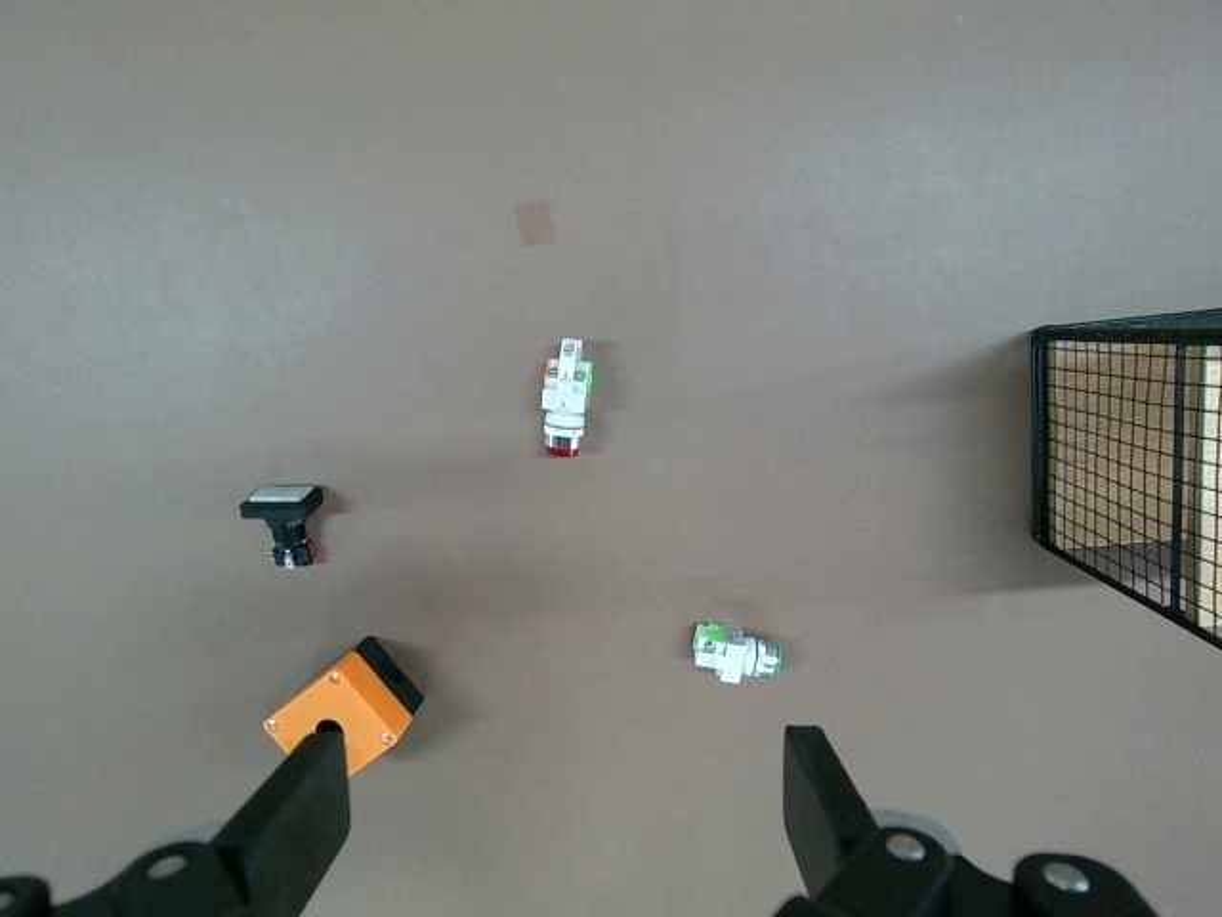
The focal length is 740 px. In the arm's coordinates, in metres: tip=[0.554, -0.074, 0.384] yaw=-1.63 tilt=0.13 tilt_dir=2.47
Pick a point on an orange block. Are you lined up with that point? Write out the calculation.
Orange block: at (363, 696)
Spot straight below the gripper: (644, 445)
Error right in the picture: about -0.203 m
Error up in the picture: about -0.171 m
Picture right, in the arm's axes = (cos(yaw), sin(yaw)) = (cos(-1.63), sin(-1.63)) = (-0.059, -0.998)
Picture up, in the arm's axes = (-sin(yaw), cos(yaw)) = (0.998, -0.059)
Move = error right * picture right + error up * picture up = -0.203 * (-0.059, -0.998) + (-0.171) * (0.998, -0.059) = (-0.159, 0.213) m
New position = tip + move = (0.554, -0.074) + (-0.159, 0.213) = (0.395, 0.139) m
Distance to move = sqrt((-0.159)^2 + 0.213^2) = 0.266 m
Lined up (within 0.02 m)? 0.266 >= 0.02, so no
